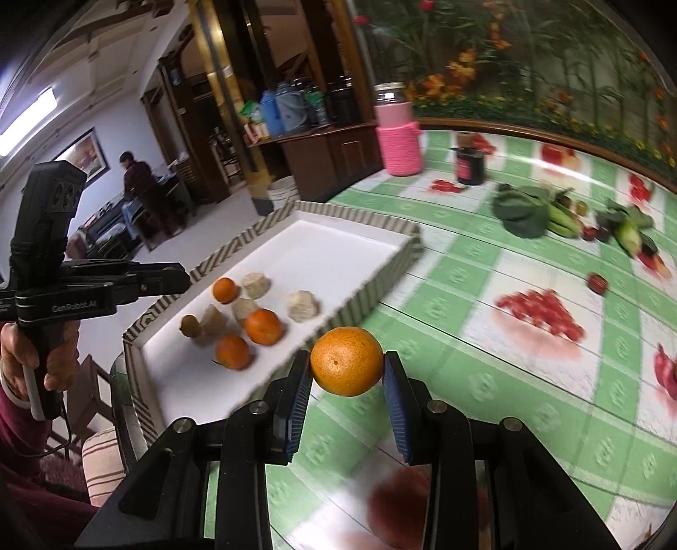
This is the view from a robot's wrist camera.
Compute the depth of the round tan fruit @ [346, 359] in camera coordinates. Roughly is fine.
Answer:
It's roughly 10cm from the lens.
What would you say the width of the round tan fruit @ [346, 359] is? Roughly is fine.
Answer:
I'd say 3cm.
